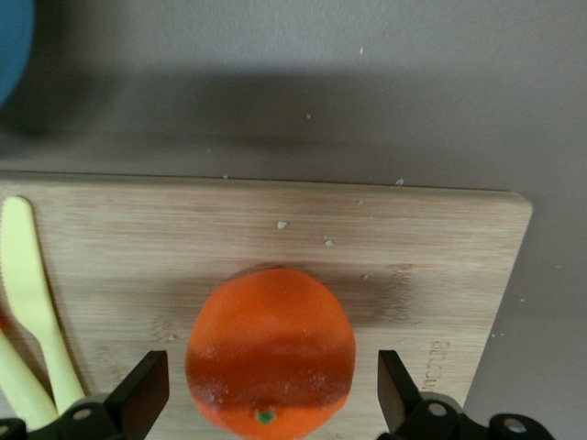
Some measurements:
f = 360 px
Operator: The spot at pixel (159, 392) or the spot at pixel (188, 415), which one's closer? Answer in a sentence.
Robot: Comparing how far the spot at pixel (188, 415) and the spot at pixel (159, 392) are from the camera, the nearer is the spot at pixel (159, 392).
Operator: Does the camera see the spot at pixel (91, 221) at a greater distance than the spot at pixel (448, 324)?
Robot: Nope
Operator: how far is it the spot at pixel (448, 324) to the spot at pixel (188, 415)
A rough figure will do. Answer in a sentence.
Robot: distance from the spot at pixel (448, 324) to the spot at pixel (188, 415) is roughly 17 centimeters
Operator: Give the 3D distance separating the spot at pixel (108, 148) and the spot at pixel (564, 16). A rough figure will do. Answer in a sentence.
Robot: The direct distance between the spot at pixel (108, 148) and the spot at pixel (564, 16) works out to 20 centimeters.
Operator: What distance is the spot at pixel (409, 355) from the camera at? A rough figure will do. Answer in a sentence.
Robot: Seen from the camera, the spot at pixel (409, 355) lies at a depth of 20 centimeters.
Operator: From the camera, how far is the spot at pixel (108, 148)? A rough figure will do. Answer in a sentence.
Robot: Along the camera's viewing axis, the spot at pixel (108, 148) is 16 centimeters out.
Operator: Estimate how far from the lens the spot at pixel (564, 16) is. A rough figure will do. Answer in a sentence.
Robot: From where the picture was taken, the spot at pixel (564, 16) is about 14 centimeters away.
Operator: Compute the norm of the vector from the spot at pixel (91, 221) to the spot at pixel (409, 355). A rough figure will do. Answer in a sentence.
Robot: The direct distance between the spot at pixel (91, 221) and the spot at pixel (409, 355) works out to 18 centimeters.
